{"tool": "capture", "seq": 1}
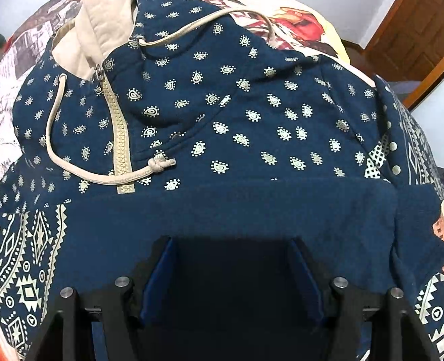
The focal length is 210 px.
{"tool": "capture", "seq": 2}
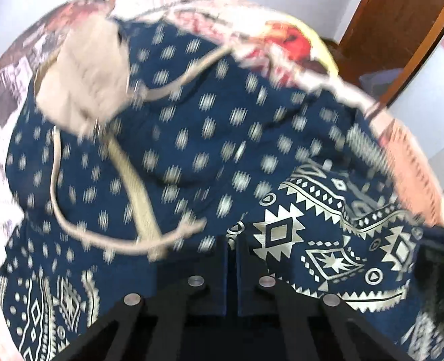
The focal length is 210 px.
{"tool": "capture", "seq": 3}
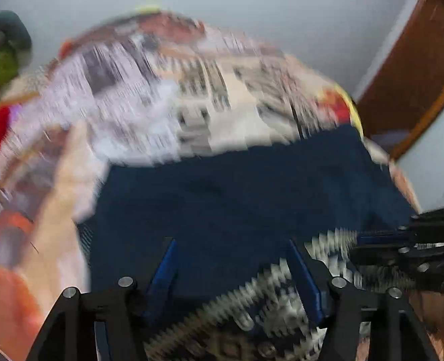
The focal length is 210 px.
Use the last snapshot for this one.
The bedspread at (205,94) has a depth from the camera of 279 mm.
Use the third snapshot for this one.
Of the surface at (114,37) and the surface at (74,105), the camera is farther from the surface at (114,37).
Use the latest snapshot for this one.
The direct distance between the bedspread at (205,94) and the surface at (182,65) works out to 214 mm.
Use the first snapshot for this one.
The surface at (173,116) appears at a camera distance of 139 mm.
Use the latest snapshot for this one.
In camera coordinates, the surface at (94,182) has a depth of 238 mm.
